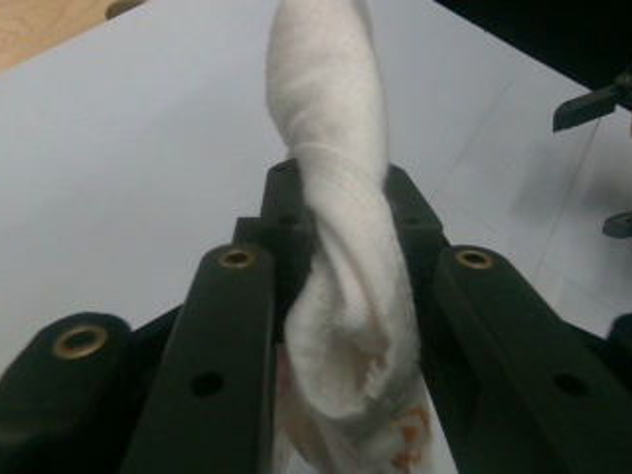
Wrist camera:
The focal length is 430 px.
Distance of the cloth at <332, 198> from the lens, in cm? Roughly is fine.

9cm

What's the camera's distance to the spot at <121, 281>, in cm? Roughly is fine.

24cm

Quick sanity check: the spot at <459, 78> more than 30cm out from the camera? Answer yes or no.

yes

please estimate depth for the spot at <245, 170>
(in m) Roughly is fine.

0.30m

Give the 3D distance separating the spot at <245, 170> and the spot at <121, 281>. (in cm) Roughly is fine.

11cm

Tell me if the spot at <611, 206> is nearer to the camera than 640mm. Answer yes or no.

yes

